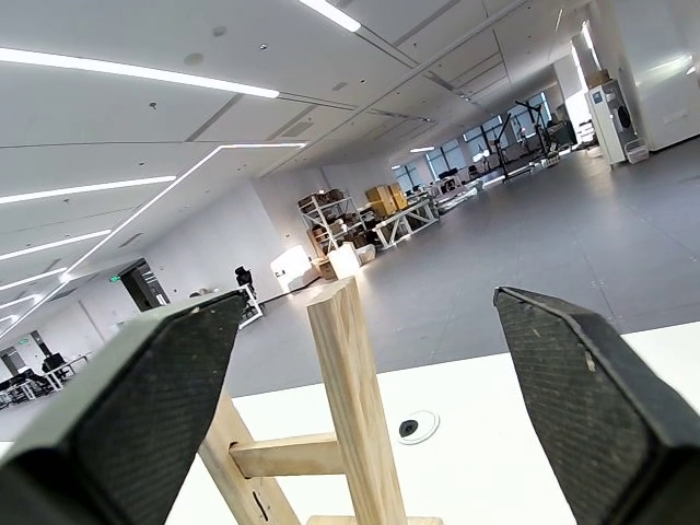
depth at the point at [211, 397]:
0.082 m
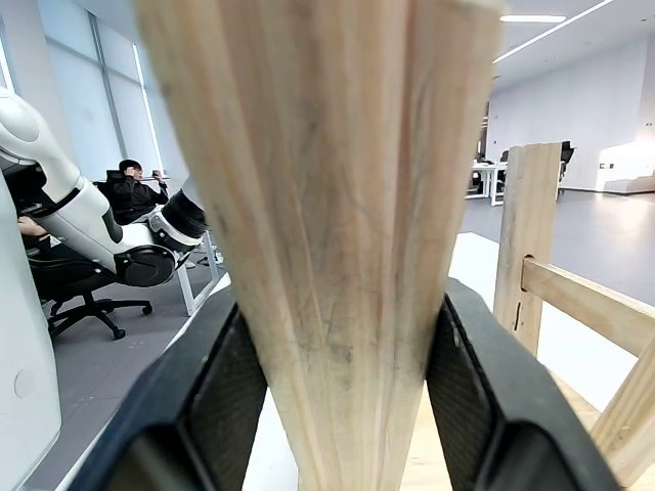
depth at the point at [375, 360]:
0.071 m
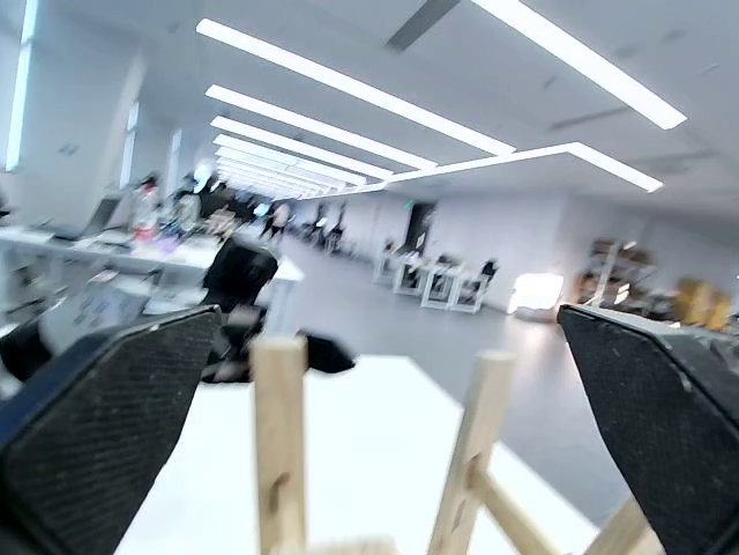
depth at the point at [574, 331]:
0.091 m
